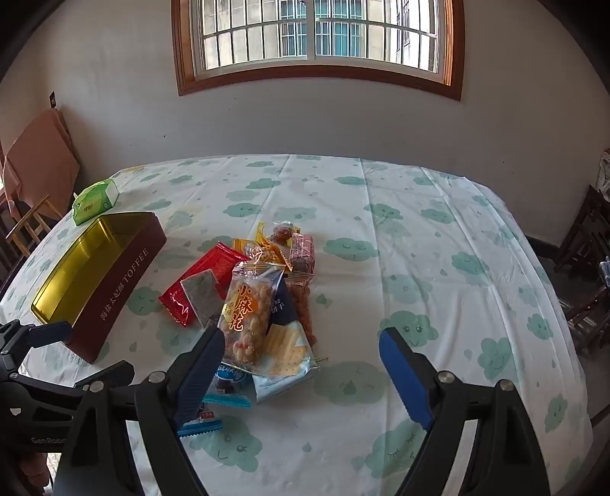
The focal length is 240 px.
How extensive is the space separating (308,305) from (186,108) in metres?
1.436

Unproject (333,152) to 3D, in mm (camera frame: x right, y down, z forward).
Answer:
(176, -585, 1131)

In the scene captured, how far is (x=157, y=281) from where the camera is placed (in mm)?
272

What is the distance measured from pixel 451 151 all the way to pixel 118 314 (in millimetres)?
1440

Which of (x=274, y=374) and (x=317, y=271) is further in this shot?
(x=317, y=271)

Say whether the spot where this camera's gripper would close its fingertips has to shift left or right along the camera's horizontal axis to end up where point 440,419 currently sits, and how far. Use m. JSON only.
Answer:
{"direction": "right", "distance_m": 0.042}

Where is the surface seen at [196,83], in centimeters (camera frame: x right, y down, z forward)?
(-58.8, -101.9, 93.2)

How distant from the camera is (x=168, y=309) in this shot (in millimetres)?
233

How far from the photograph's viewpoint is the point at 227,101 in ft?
3.311

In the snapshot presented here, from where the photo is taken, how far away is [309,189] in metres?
0.425

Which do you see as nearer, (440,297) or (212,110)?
(440,297)

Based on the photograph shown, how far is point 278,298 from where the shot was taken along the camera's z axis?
20.5 centimetres

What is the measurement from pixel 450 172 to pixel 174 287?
1373 mm

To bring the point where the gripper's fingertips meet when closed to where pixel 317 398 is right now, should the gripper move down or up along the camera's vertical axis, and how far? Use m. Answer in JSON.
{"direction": "down", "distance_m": 0.078}

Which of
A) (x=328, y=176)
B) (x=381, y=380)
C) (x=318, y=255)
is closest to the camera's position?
(x=381, y=380)

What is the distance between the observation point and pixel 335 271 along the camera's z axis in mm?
279

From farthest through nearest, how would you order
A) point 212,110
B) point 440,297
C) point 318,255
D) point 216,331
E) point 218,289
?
point 212,110
point 318,255
point 440,297
point 218,289
point 216,331

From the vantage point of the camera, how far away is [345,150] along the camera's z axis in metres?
1.111

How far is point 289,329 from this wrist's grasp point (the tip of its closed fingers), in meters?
0.060

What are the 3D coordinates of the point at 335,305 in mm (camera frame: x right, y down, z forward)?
(37, 44, 244)

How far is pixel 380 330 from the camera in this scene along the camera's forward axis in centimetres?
22.0

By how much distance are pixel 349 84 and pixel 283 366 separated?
1.199 metres

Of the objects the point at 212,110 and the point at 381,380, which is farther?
the point at 212,110

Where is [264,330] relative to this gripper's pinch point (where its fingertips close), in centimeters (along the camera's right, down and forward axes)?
(-3.0, 1.7, 5.4)

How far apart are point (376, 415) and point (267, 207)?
1.097 feet

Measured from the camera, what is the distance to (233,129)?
1.122 meters

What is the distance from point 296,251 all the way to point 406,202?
10.45 inches
